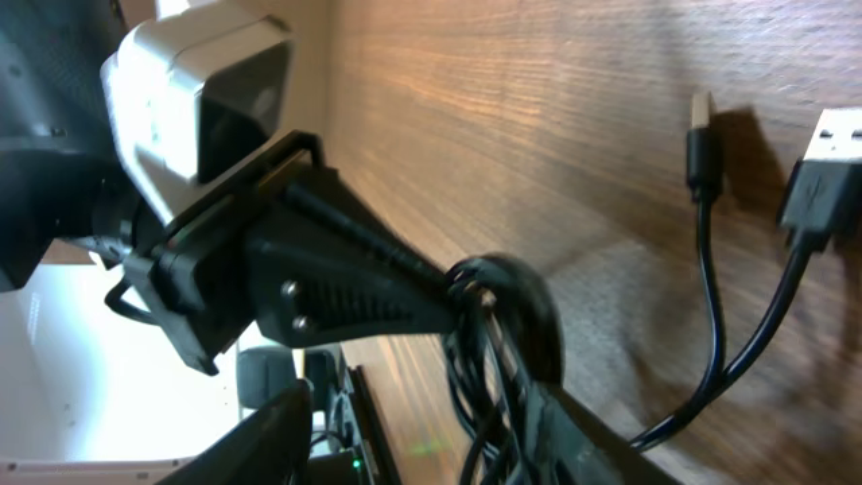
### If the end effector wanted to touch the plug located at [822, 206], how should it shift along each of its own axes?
0.092 m to the right, 0.037 m up, 0.024 m forward

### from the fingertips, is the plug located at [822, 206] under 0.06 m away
no

